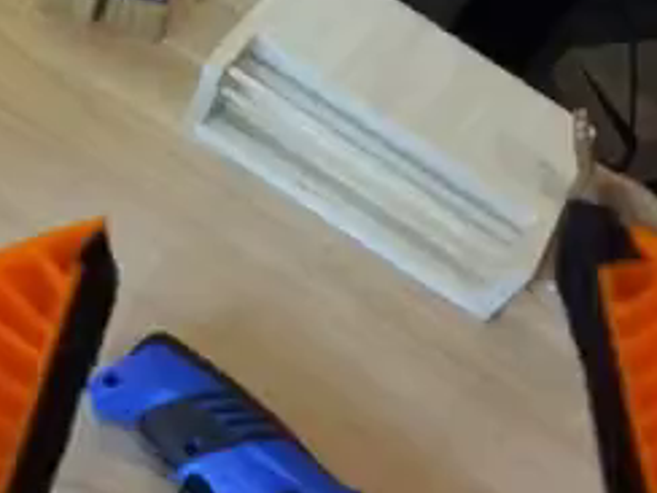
In camera coordinates, the spot at (111, 488) has a depth of 40.3 cm.
The spot at (329, 195) appears at a camera distance of 49.8 cm.
As for the spot at (262, 386) and the spot at (628, 319), the farther away is the spot at (262, 386).
Along the camera's viewing axis, the spot at (383, 265) is 50.1 cm out.
Along the camera's viewing axis, the spot at (372, 316) is 48.4 cm out.
The z-distance from the camera to the spot at (240, 119) is 49.8 cm.
